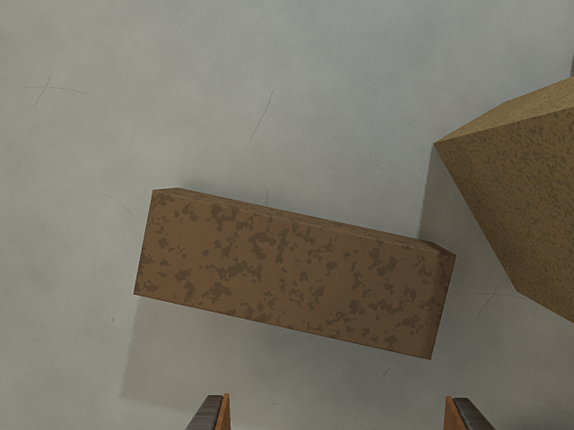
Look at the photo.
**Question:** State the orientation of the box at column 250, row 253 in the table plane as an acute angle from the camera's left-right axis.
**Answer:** 12 deg.

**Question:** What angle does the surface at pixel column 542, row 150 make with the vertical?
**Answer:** 0 deg.

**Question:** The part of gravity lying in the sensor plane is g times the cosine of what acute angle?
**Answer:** 85 deg.

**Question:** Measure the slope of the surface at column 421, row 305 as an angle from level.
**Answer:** 0 deg.

